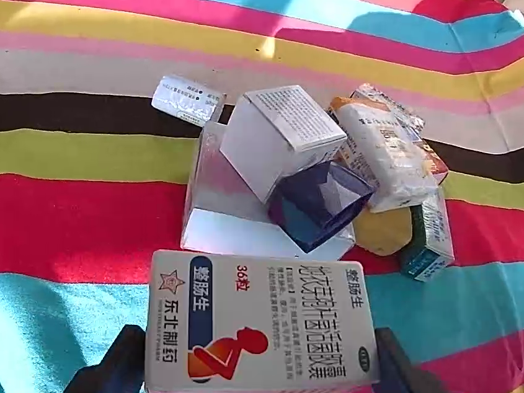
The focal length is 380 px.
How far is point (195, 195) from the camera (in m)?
0.179
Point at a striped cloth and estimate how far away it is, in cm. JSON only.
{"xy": [5, 31], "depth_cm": 24.9}
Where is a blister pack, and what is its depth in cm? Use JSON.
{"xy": [188, 99], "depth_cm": 24.0}
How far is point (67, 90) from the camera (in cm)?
24.5
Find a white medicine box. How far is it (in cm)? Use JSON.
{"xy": [262, 328], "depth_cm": 10.1}
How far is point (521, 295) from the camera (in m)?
0.270
